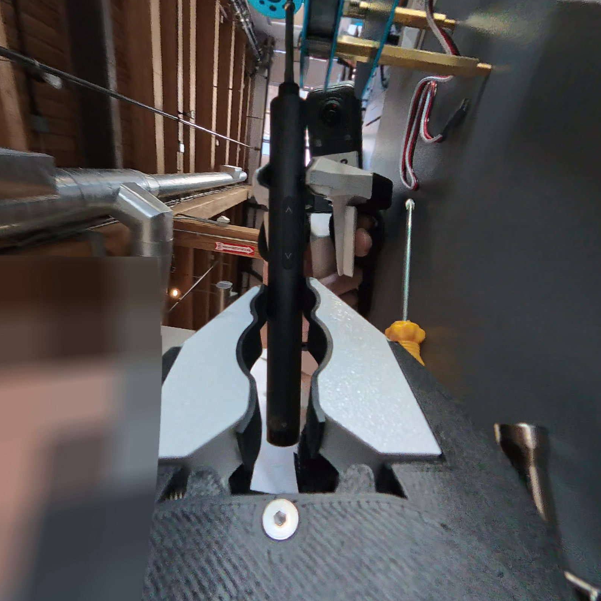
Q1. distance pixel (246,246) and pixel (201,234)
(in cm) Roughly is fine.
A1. 52 cm

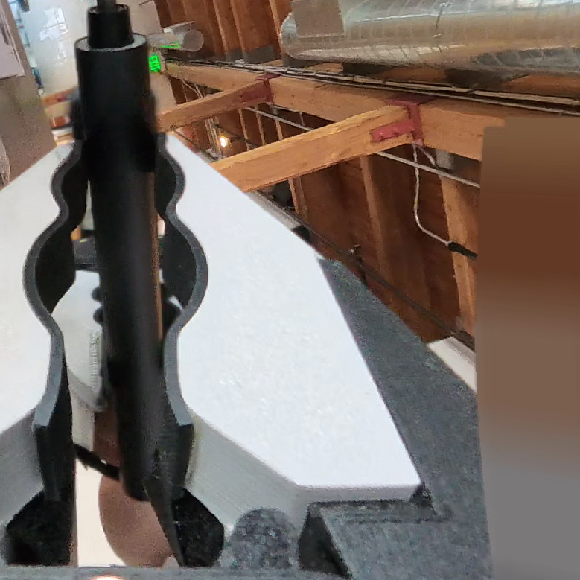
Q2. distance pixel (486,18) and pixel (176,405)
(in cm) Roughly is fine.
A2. 264 cm

